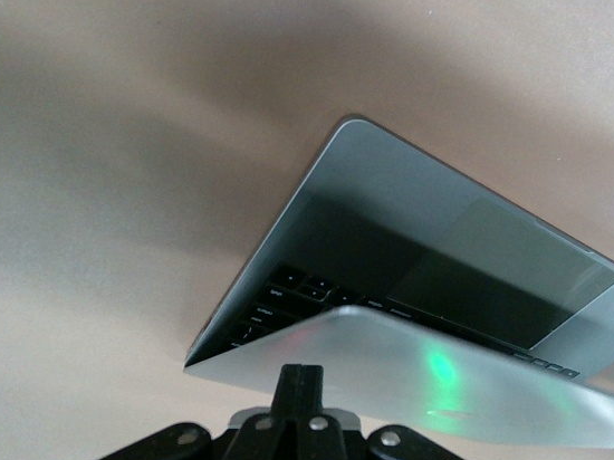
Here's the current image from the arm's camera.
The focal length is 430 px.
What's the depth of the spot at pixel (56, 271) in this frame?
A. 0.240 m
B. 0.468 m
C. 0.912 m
A.

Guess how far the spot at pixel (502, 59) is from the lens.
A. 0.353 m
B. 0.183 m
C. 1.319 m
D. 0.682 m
B.

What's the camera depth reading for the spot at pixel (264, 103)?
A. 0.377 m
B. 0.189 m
B.

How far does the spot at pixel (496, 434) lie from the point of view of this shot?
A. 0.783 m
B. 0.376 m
B.

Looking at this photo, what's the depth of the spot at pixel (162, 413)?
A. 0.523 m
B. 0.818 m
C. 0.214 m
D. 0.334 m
D.

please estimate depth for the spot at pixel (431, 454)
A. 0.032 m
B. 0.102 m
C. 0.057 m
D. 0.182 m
B.

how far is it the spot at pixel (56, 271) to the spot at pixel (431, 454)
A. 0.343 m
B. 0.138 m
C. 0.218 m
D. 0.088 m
C.

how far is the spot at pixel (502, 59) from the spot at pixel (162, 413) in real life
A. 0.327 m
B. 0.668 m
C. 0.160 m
A.

